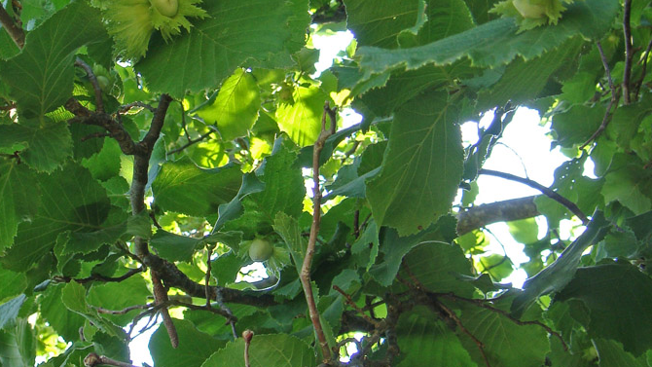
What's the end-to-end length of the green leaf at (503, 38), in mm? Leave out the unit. 110
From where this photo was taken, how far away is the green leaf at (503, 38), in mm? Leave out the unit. 512
